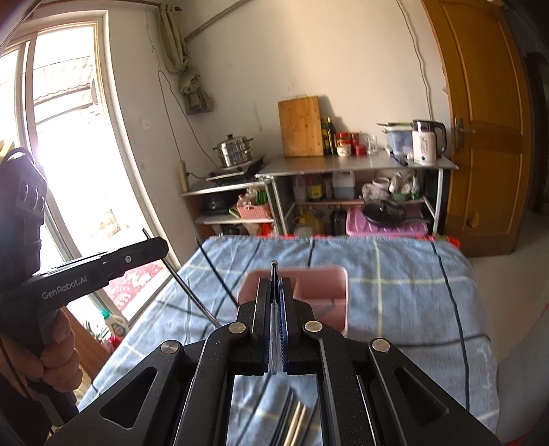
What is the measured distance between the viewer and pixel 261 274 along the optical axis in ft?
1.068

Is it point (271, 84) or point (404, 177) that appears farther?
point (271, 84)

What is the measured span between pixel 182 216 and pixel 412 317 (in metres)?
1.607

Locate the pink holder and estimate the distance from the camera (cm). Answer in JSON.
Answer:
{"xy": [326, 290], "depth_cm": 30.4}

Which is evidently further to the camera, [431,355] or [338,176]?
[338,176]

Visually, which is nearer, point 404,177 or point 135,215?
point 404,177

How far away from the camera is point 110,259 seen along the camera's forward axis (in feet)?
0.361

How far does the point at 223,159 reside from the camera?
4.845ft

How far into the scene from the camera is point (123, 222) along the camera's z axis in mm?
3232

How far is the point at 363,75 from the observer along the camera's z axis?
1.150 metres

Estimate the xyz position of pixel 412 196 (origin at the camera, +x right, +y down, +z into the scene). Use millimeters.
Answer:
(969, -196, 1289)

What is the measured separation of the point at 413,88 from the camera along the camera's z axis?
1.050m

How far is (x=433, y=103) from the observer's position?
1041 mm

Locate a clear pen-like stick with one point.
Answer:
(274, 311)

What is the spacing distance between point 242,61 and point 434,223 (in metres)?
1.796

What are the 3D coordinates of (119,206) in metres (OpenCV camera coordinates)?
(-2.682, -0.308, 3.045)

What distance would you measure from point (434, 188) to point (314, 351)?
1.524 meters

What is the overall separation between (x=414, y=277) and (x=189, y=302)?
52.9 centimetres

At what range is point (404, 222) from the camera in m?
1.179
